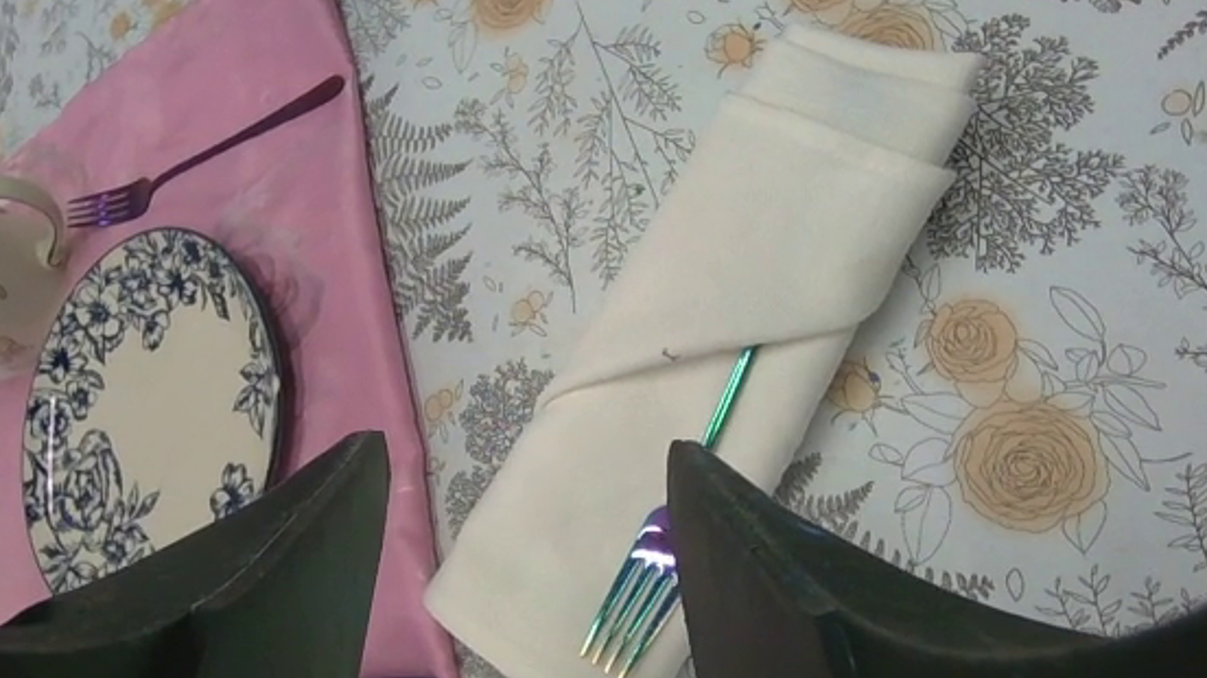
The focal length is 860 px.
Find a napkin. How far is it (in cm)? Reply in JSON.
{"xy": [775, 248], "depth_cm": 27.4}
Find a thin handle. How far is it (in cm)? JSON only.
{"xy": [333, 86], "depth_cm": 44.0}
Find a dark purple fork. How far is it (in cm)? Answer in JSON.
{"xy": [123, 204], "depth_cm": 51.8}
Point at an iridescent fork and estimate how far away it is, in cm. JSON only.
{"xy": [643, 598], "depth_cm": 29.2}
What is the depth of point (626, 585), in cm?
29.6
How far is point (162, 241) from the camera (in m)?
0.463
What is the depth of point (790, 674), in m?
0.078
